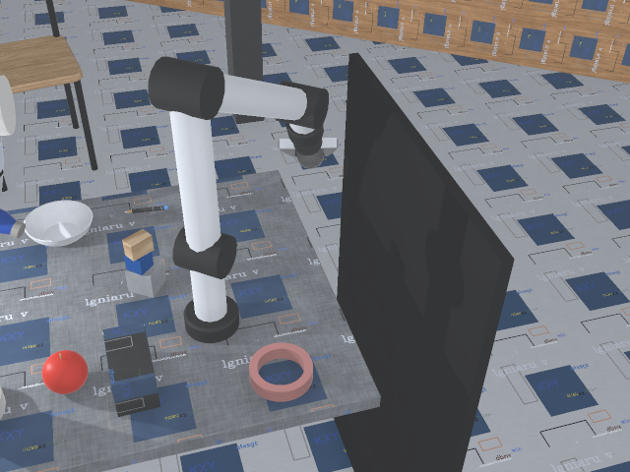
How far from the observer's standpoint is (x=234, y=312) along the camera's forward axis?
50.25 inches

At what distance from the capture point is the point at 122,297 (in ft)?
4.43

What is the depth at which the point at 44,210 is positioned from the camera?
58.87 inches

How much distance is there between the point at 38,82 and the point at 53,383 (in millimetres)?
2095

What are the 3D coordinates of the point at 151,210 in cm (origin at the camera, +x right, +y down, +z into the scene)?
(-33.6, -5.1, 154.1)

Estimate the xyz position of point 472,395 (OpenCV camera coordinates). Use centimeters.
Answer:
(26.2, 26.5, 124.6)

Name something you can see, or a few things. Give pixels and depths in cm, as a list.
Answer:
- box (131, 369): 112.5 cm
- block (138, 245): 128.7 cm

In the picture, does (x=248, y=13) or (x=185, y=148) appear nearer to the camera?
(x=185, y=148)

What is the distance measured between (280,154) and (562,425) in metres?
1.73

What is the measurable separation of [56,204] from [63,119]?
2271 mm

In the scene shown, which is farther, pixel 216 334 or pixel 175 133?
pixel 216 334

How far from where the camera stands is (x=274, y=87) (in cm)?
118.0

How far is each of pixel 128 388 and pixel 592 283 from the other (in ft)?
6.92

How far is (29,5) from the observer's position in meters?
4.65

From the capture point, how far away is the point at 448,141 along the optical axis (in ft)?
11.55

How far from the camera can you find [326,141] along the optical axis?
149.1 centimetres

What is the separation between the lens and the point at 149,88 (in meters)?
0.99
